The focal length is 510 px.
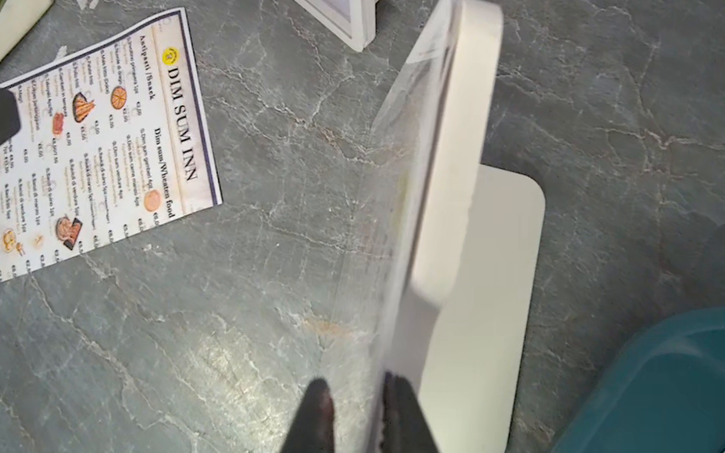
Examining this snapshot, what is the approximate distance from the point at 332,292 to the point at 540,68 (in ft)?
0.580

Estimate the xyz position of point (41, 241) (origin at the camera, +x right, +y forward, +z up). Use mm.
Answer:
(-227, 362, -8)

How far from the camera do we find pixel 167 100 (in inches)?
13.40

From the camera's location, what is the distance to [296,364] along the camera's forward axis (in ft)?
1.057

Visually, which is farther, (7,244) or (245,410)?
(7,244)

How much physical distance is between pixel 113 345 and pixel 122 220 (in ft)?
0.245

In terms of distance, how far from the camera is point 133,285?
34.6cm

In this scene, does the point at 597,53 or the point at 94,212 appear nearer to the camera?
the point at 597,53

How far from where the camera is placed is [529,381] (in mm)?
294

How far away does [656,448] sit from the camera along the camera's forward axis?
0.915 feet

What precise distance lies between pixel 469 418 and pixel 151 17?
318 millimetres

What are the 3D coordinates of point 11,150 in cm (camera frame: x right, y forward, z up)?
(-26.3, 37.1, 5.5)

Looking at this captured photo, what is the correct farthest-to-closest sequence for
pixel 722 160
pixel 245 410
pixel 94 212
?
pixel 94 212
pixel 245 410
pixel 722 160

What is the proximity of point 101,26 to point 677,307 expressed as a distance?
410 millimetres

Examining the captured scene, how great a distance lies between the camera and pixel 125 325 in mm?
346

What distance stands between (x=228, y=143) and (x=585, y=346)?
24.0cm

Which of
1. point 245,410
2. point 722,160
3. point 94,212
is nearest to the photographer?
point 722,160

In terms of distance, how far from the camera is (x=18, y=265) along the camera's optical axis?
365 millimetres

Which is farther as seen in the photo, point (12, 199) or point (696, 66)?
point (12, 199)

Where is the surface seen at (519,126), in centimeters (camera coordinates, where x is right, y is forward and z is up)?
(9.3, 29.7, 5.6)

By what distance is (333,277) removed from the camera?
318 millimetres

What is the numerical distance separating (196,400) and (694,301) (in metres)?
0.287

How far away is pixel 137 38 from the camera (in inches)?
13.76
